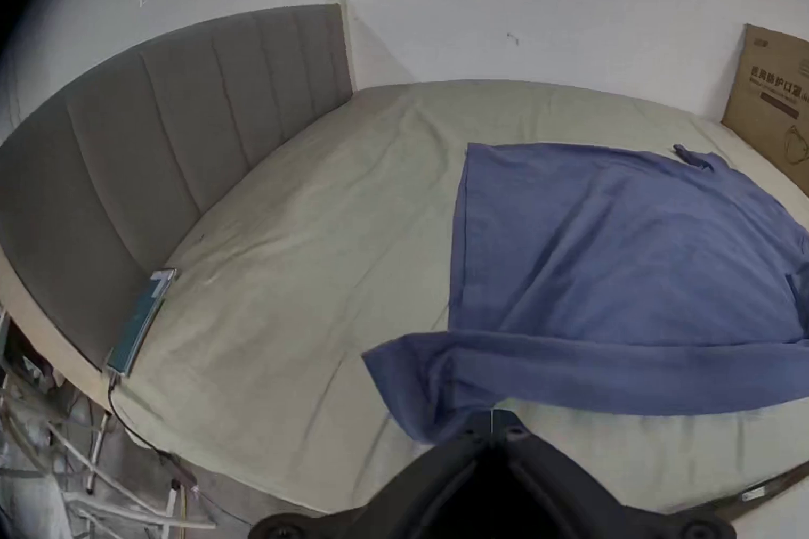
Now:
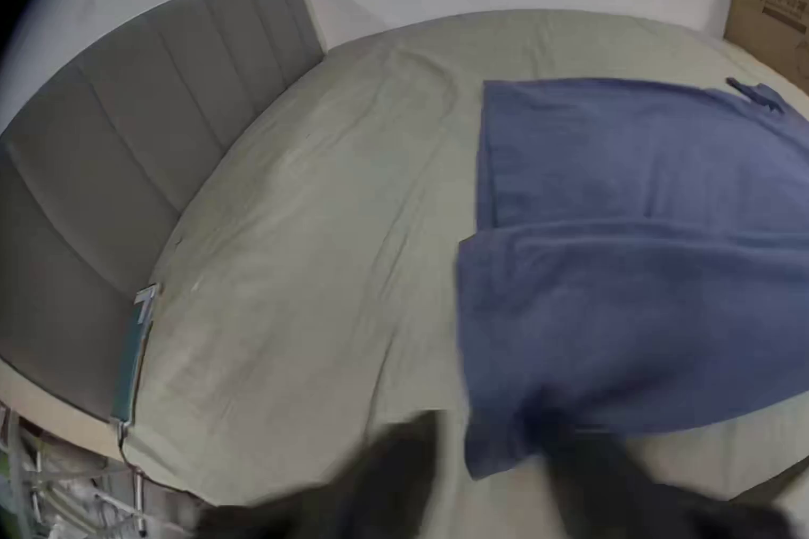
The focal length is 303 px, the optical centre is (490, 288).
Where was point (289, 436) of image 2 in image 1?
[262, 403]
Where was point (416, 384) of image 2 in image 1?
[360, 382]
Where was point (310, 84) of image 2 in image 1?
[335, 125]
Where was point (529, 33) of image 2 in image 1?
[531, 110]
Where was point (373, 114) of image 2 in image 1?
[379, 170]
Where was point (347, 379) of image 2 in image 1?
[314, 371]
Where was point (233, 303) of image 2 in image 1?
[239, 301]
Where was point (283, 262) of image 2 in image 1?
[285, 279]
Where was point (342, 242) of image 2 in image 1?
[332, 274]
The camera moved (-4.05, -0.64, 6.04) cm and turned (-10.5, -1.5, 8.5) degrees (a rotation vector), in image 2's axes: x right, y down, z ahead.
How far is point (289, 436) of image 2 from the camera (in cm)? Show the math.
Match in image 1: (262, 403)
Lens distortion: too large to triangulate
Depth by eye: about 13.1 cm
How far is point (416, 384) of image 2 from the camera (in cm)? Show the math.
Match in image 1: (360, 382)
Lens distortion: too large to triangulate
Depth by eye: about 14.5 cm
